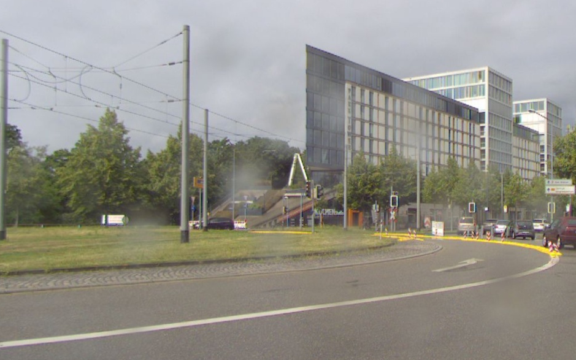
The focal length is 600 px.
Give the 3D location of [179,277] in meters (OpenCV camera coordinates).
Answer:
(-2.10, 1.86, 12.24)

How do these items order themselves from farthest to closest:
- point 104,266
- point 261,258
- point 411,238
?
point 411,238 → point 261,258 → point 104,266

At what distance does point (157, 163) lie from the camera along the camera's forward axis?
7085cm

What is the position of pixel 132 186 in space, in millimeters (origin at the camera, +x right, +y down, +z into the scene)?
(-17391, 816, 71385)

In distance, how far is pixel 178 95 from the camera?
26.0 meters

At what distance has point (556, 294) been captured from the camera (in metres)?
10.0

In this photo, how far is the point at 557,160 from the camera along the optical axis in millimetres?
55536

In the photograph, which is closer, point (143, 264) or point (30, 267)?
point (30, 267)

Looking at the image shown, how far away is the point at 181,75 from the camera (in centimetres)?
2587

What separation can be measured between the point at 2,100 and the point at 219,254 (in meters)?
17.6

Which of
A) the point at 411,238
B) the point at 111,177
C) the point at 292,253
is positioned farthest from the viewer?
the point at 111,177

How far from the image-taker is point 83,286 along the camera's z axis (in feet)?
36.3

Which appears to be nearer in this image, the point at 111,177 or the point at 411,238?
the point at 411,238

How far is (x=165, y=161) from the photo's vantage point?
7185 centimetres

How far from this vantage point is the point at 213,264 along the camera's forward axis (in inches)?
546

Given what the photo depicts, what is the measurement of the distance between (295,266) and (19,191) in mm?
64347

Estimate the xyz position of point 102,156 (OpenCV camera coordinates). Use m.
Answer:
(-19.84, -2.40, 68.69)

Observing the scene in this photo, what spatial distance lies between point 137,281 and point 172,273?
3.42 feet

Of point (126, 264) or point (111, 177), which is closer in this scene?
point (126, 264)

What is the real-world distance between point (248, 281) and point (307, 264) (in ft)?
10.6

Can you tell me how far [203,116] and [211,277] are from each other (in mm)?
33718

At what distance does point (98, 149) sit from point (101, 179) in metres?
3.40

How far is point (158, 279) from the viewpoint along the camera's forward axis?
39.0 feet
